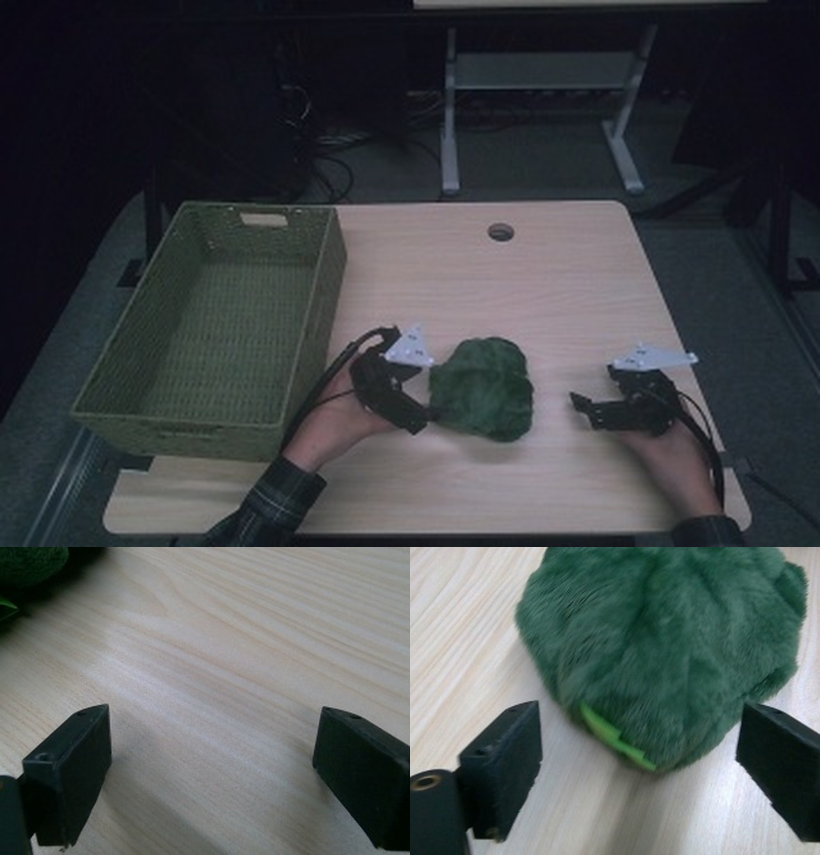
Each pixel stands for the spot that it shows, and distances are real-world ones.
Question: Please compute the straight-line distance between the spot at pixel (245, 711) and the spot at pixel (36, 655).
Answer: 9.9 centimetres

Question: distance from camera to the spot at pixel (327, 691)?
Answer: 12.4 centimetres

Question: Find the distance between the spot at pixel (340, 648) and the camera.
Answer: 13.6 centimetres

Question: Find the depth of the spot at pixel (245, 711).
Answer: 11.7 centimetres

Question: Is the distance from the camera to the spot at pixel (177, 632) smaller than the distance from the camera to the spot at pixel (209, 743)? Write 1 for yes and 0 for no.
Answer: 0

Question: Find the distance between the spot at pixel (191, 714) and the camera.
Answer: 11.5 centimetres

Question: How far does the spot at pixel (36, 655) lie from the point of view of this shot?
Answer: 12.4 centimetres

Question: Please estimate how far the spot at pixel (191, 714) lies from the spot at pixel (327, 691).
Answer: 6.0 centimetres

